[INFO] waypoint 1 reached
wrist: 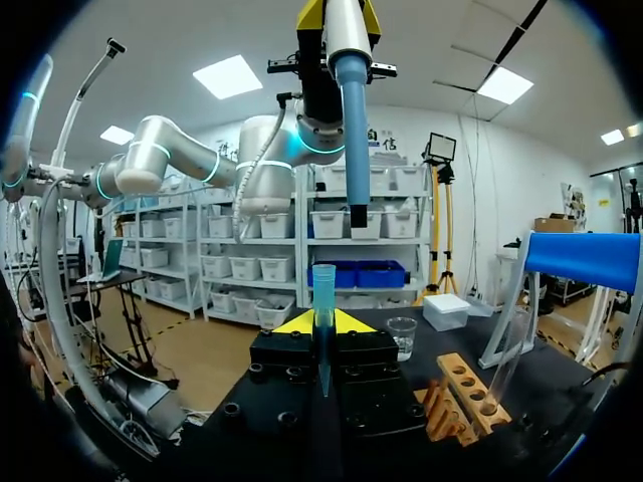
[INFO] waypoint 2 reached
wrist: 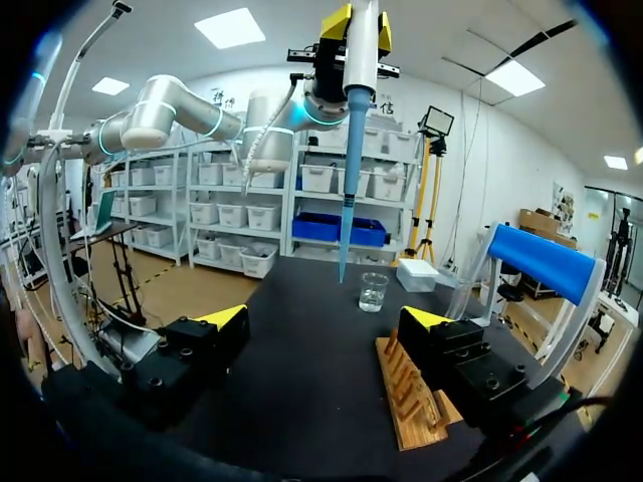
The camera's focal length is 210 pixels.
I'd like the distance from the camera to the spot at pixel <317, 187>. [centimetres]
184
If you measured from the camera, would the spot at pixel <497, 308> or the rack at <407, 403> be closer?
rack at <407, 403>
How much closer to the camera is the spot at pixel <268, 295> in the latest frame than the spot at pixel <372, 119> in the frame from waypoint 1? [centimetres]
179
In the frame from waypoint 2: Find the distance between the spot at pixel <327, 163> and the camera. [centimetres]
221
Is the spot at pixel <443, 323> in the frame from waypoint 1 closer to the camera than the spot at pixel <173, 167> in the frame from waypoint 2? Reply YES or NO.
YES
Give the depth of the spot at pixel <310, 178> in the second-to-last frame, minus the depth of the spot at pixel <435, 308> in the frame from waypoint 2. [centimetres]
160
